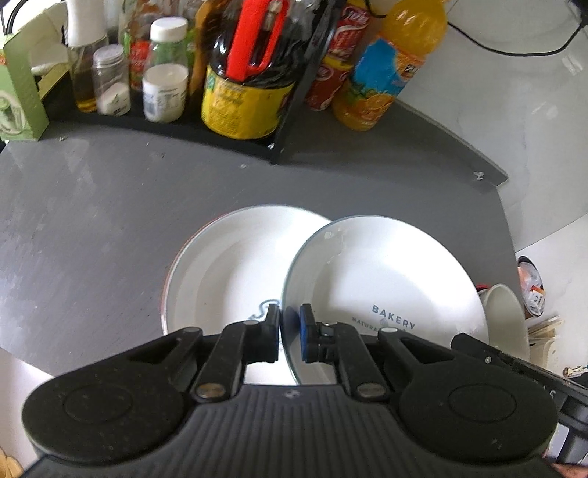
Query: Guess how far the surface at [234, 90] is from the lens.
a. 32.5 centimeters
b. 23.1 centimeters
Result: b
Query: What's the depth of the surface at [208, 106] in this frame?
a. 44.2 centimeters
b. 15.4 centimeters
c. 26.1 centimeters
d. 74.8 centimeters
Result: c
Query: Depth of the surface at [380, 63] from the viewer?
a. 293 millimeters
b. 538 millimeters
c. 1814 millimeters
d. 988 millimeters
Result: a
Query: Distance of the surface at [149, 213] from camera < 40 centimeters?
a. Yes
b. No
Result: a
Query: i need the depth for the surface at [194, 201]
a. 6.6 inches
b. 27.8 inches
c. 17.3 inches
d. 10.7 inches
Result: d
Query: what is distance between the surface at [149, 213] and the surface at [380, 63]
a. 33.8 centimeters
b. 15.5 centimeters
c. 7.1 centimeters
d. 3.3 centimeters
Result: a
